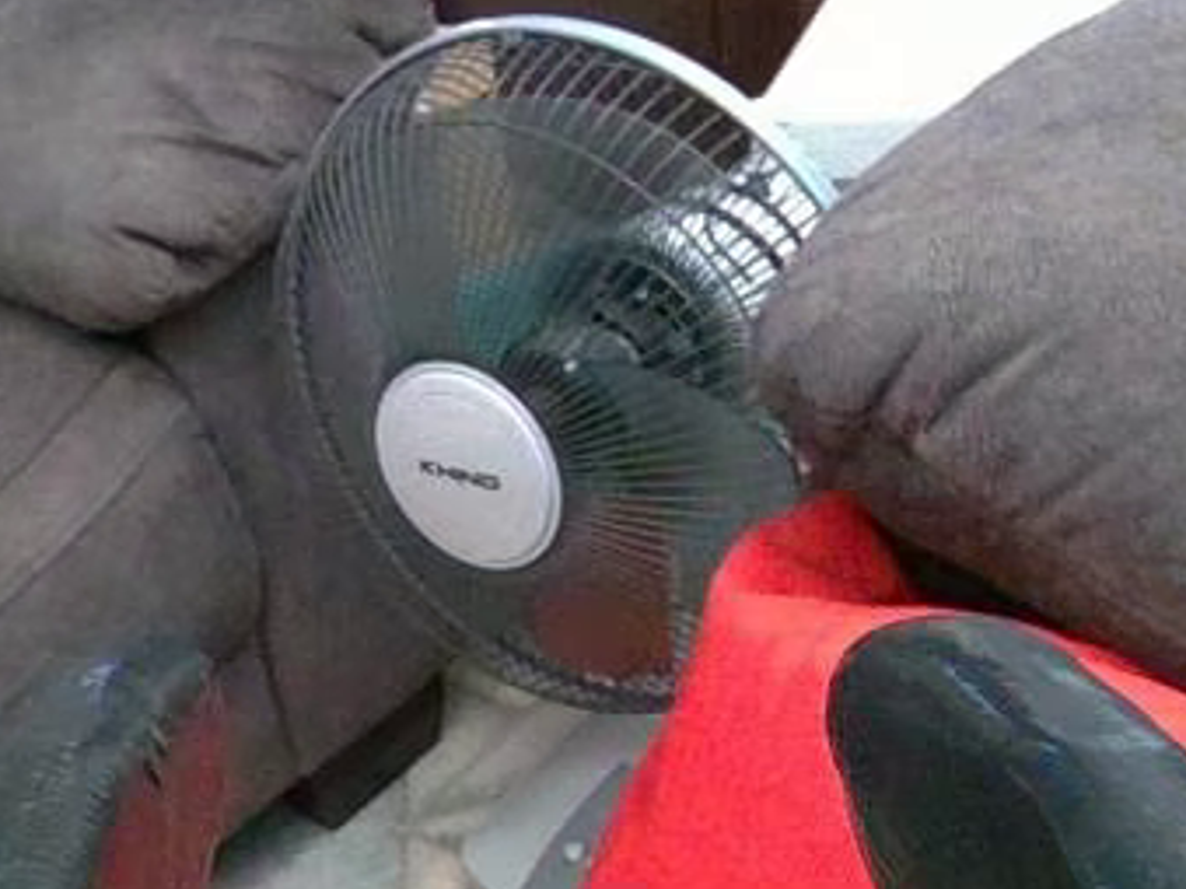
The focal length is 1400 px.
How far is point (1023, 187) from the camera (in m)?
0.380
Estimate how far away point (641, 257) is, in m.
0.604
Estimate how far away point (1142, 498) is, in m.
0.342
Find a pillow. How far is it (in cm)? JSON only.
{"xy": [1166, 337], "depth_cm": 34.2}
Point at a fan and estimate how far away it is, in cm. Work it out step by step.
Position in the image: (544, 232)
Opposite edges: (400, 572), (711, 73)
Span in pixels = √((711 - 400)² + (572 - 73)²) = 588 px
Actual span ≈ 27.6 cm
Distance = focal length × actual span / span in pixels = 1400 × 27.6 / 588 = 65.7 cm
